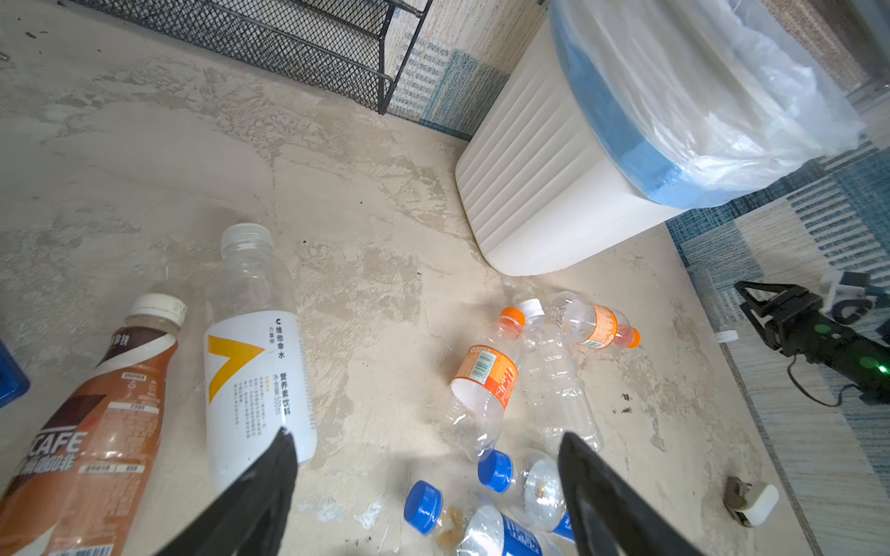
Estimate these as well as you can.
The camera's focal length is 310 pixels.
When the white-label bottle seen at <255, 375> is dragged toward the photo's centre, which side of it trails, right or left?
left

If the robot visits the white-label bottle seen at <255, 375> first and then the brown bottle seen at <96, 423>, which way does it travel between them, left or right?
left

